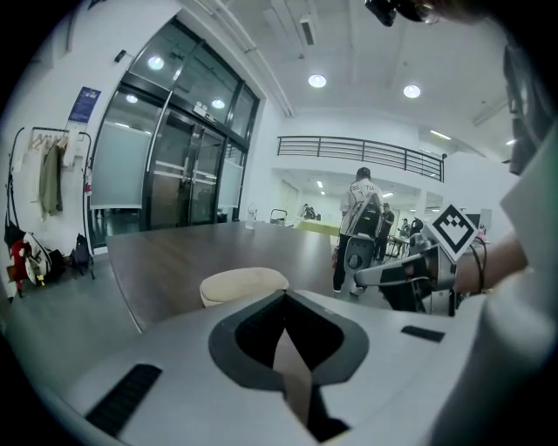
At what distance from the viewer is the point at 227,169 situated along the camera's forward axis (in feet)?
10.707

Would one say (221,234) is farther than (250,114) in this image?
No

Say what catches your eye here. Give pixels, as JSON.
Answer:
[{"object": "case", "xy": [244, 284]}]

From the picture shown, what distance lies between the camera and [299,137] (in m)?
4.140

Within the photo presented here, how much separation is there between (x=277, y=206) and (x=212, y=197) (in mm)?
3040

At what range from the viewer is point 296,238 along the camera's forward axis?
0.849 m

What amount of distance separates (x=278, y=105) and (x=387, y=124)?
12.794 feet

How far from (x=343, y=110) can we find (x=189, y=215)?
5.681 meters

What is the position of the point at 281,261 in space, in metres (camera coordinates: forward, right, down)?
(0.453, 0.001, 0.134)

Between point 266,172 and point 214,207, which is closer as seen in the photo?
point 214,207

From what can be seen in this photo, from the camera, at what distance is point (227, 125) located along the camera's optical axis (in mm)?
2836

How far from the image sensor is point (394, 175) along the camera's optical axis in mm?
3076

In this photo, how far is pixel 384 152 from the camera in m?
3.177

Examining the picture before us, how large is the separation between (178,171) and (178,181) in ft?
0.671

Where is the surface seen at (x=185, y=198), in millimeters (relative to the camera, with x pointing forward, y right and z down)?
(2356, -1981, -532)

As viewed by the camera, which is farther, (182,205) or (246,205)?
(246,205)

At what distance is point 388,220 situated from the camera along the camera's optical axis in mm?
2791

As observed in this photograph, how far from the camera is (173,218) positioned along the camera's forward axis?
2.207m
